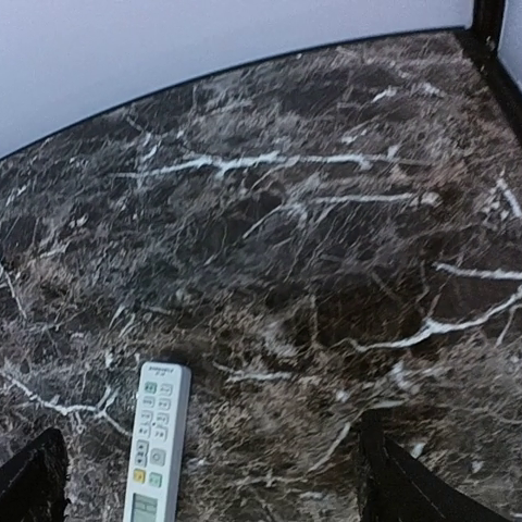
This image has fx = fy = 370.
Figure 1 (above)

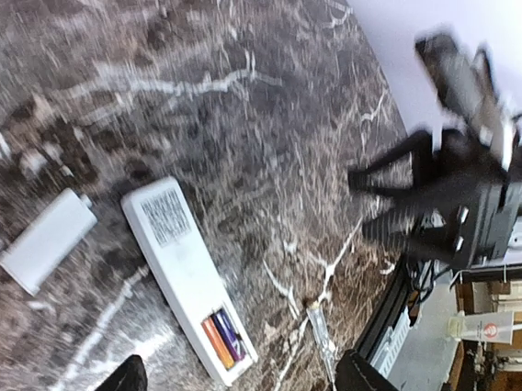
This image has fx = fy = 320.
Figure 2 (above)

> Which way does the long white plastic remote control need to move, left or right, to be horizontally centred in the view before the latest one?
right
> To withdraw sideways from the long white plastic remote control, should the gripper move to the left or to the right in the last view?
right
